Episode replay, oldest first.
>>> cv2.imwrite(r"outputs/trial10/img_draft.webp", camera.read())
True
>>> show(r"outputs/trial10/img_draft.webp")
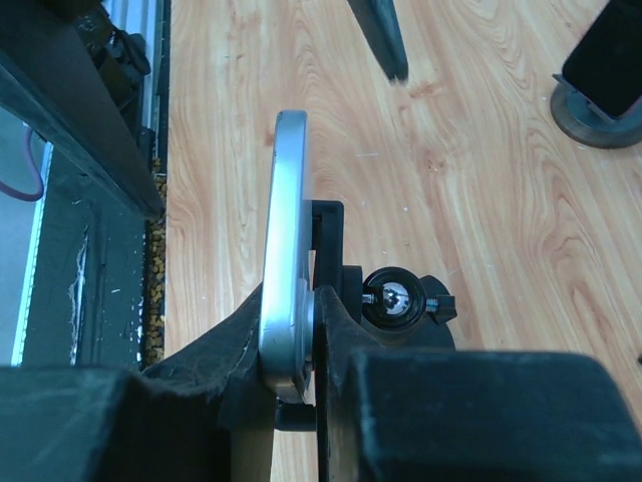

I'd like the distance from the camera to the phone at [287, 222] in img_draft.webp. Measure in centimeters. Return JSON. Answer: {"result_cm": 9.6}
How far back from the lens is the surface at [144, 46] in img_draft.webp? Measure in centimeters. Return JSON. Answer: {"result_cm": 53.3}
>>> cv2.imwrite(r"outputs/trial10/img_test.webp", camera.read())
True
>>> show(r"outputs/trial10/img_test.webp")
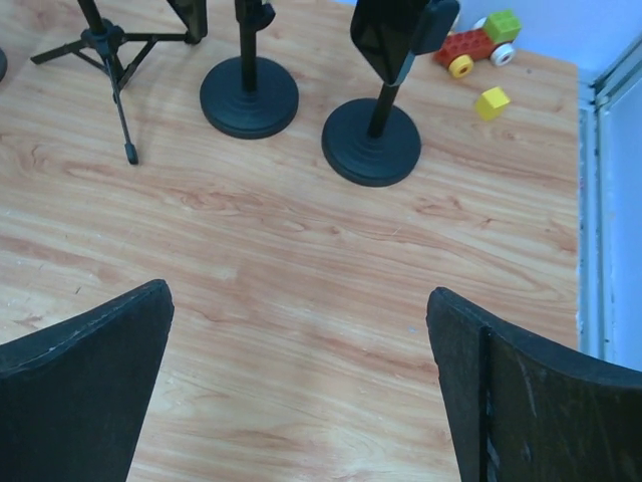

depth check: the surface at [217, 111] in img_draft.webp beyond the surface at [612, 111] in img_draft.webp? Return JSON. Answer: {"result": true}
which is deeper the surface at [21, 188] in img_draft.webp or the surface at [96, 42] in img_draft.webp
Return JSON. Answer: {"result": "surface at [21, 188] in img_draft.webp"}
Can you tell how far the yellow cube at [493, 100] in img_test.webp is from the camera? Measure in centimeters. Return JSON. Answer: {"result_cm": 50.8}
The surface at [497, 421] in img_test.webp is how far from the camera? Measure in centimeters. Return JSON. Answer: {"result_cm": 9.0}
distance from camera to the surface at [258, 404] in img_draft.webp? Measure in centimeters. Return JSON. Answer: {"result_cm": 9.1}
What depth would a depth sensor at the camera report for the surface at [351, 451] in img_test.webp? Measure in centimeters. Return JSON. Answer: {"result_cm": 36.8}
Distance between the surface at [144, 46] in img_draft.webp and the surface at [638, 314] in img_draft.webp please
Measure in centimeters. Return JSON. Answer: {"result_cm": 59.5}
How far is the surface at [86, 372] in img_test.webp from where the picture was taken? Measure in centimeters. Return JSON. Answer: {"result_cm": 9.3}
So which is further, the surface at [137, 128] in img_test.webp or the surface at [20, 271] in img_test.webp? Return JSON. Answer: {"result": "surface at [137, 128] in img_test.webp"}
